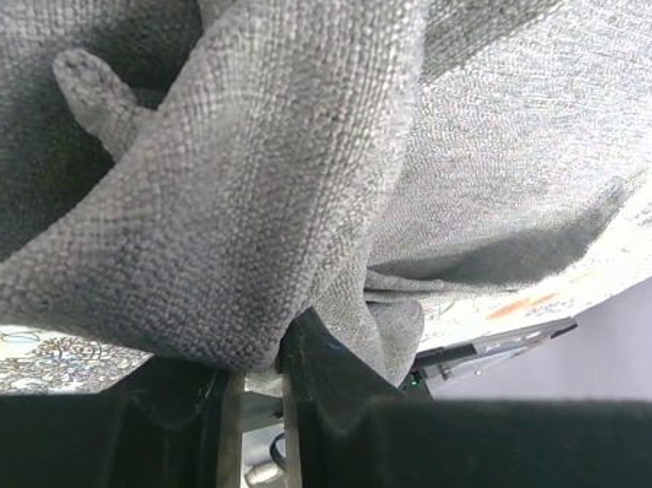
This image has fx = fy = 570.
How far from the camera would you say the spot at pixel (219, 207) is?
0.086m

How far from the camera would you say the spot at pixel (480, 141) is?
0.156m

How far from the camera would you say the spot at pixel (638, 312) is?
0.622m

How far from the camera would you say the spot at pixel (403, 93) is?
0.081m

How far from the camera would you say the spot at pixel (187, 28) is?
0.079m

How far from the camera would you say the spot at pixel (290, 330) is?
0.107m

